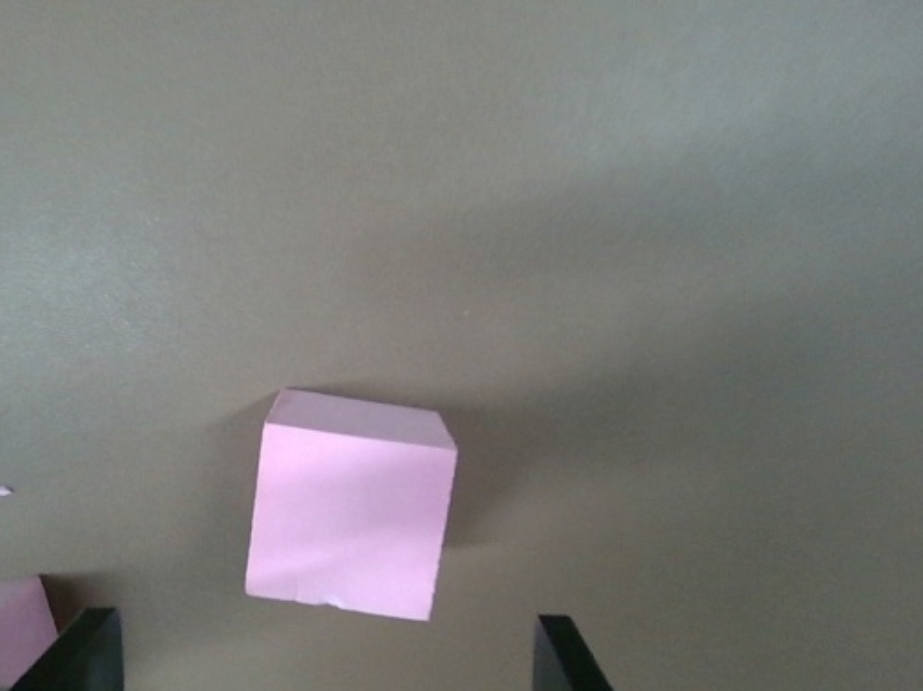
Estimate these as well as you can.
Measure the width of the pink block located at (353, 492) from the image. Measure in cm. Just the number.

6.1

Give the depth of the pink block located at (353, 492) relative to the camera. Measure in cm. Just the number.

22.4

